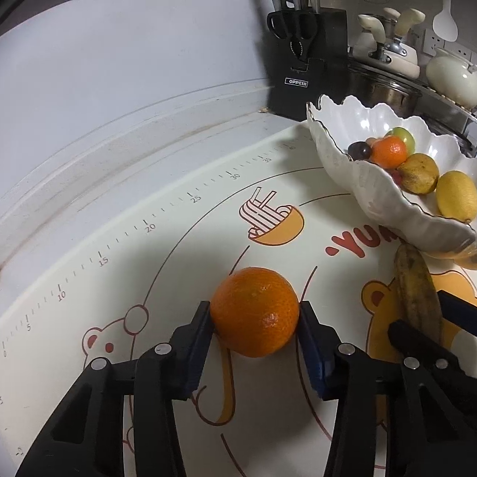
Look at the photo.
If a laser pointer held at the green fruit near (404, 134) put its dot on the orange near (253, 307), in which direction across the image was it shining, right or left?
(A) right
(B) left
B
From the camera's view, which side of the banana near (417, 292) faces away from the orange near (253, 307), left or right, so a sideways reach there won't hit the orange near (253, 307)?
(A) left
(B) right
B
If someone accidentally deleted half the image and the banana survived, which half went, right or left?
(A) right
(B) left
B
If the green fruit near (404, 134) were slid sideways to the nearer side edge of the photo, which edge would it reach, left or right?
(A) right
(B) left
A
